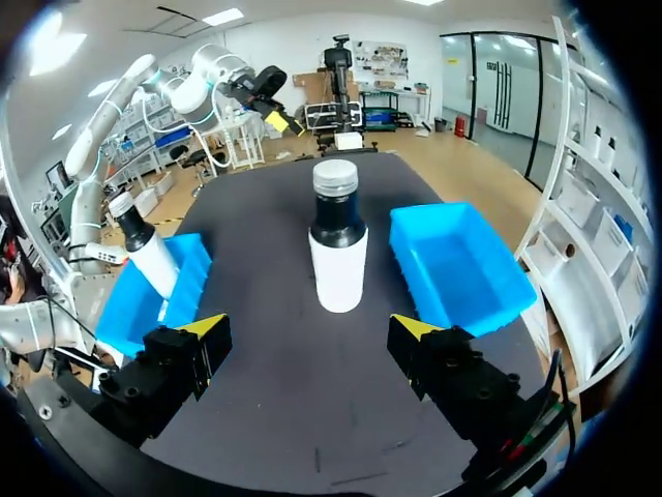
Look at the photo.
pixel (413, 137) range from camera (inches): 123
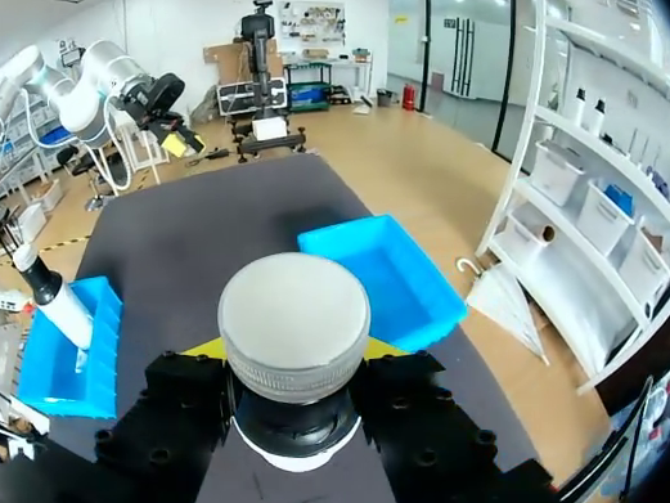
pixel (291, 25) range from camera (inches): 122
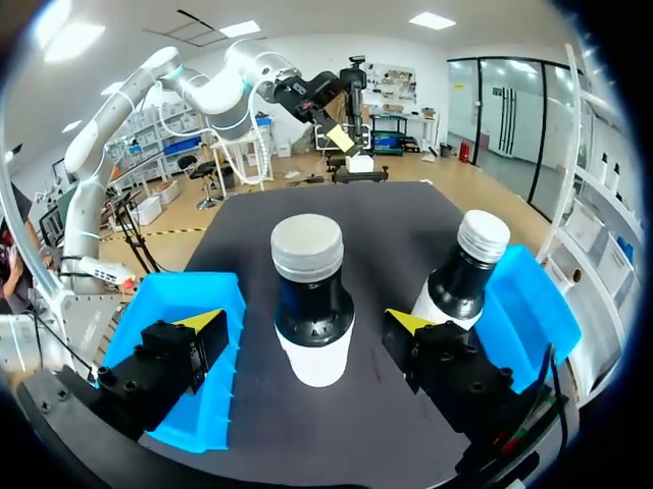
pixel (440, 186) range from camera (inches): 94
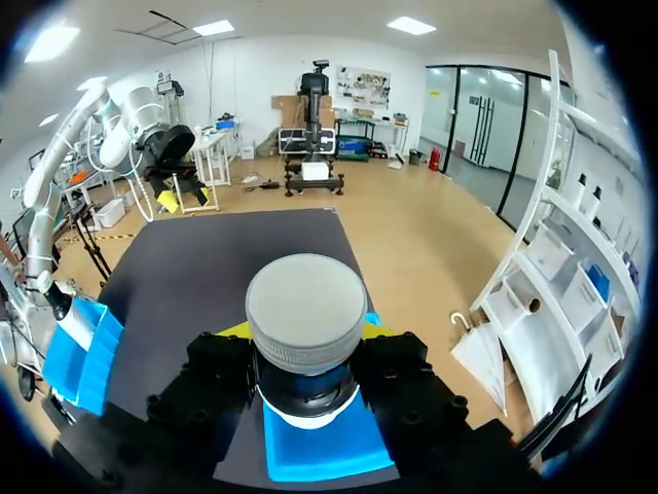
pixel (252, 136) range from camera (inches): 145
